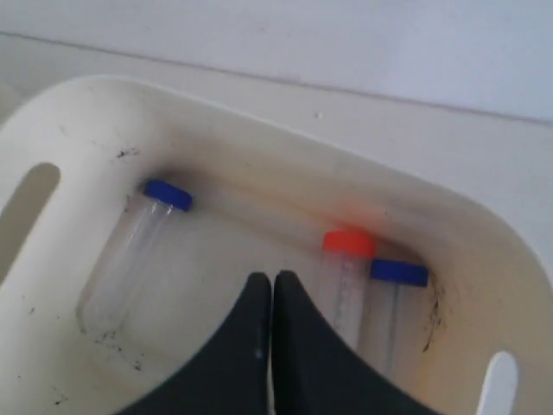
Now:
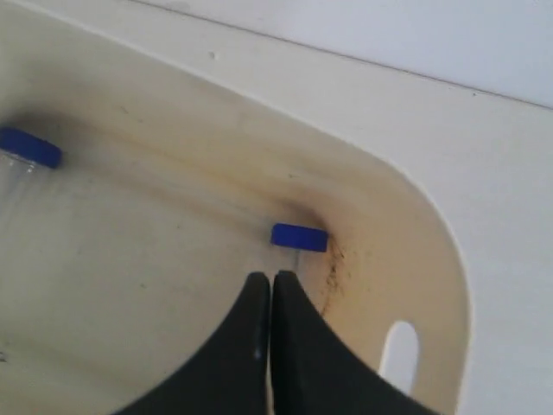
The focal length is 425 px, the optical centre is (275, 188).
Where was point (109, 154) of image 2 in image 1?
[228, 198]
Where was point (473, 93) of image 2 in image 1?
out of view
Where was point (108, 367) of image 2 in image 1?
hidden
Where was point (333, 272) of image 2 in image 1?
[435, 308]
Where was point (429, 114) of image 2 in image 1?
[533, 151]
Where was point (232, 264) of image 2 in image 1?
[334, 297]
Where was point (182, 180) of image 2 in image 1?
[288, 219]
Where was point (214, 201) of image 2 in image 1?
[317, 238]
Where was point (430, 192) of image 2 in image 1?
[539, 230]
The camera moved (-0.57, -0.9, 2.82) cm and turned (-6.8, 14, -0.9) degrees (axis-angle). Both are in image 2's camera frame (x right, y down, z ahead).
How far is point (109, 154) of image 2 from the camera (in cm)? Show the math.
Match in image 1: (228, 198)
Lens distortion: small
Corrected for the turn = (228, 198) rotated by (6.8, -14, 0.9) degrees = (117, 145)
Parallax in y = 145 - 154 = -9 px, too small to triangulate
Depth by eye ~ 26.8 cm
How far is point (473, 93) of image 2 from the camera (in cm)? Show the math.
Match in image 1: out of view, so can't triangulate
Depth by eye ~ 30.9 cm
